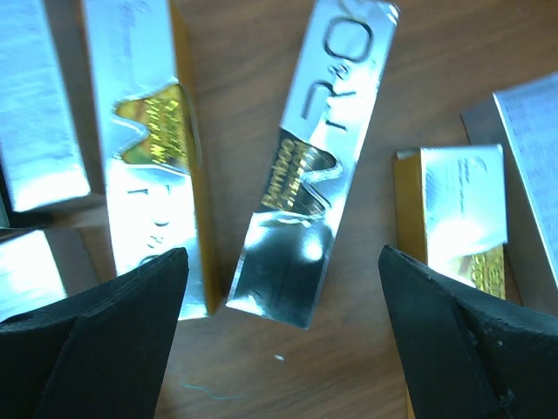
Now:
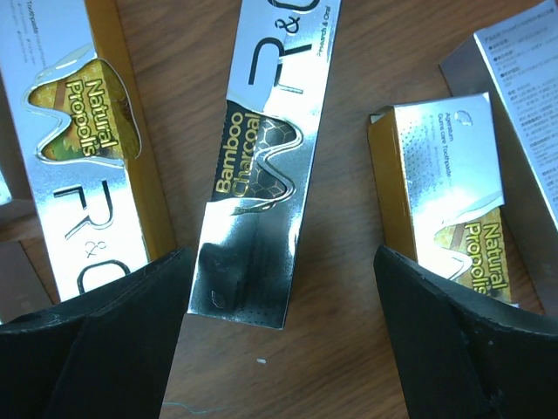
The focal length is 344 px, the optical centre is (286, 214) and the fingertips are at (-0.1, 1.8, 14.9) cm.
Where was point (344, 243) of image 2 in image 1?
[363, 261]
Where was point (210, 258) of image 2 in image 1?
[252, 261]
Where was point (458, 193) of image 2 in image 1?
[468, 228]
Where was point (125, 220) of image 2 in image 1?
[182, 221]
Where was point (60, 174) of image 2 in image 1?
[133, 176]
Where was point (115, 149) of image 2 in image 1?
[182, 160]
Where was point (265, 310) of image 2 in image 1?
[294, 311]
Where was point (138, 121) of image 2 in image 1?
[199, 137]
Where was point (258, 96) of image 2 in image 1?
[307, 128]
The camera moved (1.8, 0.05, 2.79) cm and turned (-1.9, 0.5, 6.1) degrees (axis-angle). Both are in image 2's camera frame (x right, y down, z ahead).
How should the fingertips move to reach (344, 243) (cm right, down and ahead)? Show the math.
In image 1: (363, 261)
Lens distortion: small
With the camera's turn undone = (363, 261) rotated by (1.9, -0.5, -6.1) degrees = (364, 241)
Disparity in x = 364 − 344 = 20 px
Pixels from centre = 364 − 286 = 78 px
Depth = (focal length × move right − pixels from centre × move ahead) ÷ disparity = (344 × 1.8 − 78 × 2.79) ÷ 20 = (619.2 − 217.62) ÷ 20 = 401.58 ÷ 20 = 20.1 cm
Right of the camera = (x − centre x) × depth ÷ focal length = (344 − 286) × 20.1 ÷ 344 = 3.4 cm
Down from the camera = (y − centre y) × depth ÷ focal length = (243 − 214) × 20.1 ÷ 344 = 1.7 cm
From the fingertips = (right, down, depth) − fingertips = (3.4, 1.7, 20.1) − (-0.1, 1.8, 14.9) = (3.5, -0.1, 5.2) cm
If I closed now, would that point be between the fingertips? no
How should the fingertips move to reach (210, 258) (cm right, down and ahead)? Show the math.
In image 1: (252, 261)
Lens distortion: small
With the camera's turn undone = (252, 261) rotated by (1.9, -0.5, -6.1) degrees = (254, 253)
Disparity in x = 254 − 210 = 44 px
Pixels from centre = 254 − 286 = -32 px
Depth = (focal length × move right − pixels from centre × move ahead) ÷ disparity = (344 × 1.8 − (-32) × 2.79) ÷ 44 = (619.2 − (-89.28)) ÷ 44 = 708.48 ÷ 44 = 16.1 cm
Right of the camera = (x − centre x) × depth ÷ focal length = (210 − 286) × 16.1 ÷ 344 = -3.6 cm
Down from the camera = (y − centre y) × depth ÷ focal length = (258 − 214) × 16.1 ÷ 344 = 2.1 cm
From the fingertips = (right, down, depth) − fingertips = (-3.6, 2.1, 16.1) − (-0.1, 1.8, 14.9) = (-3.5, 0.3, 1.2) cm
If I closed now, would that point be between the fingertips? maybe
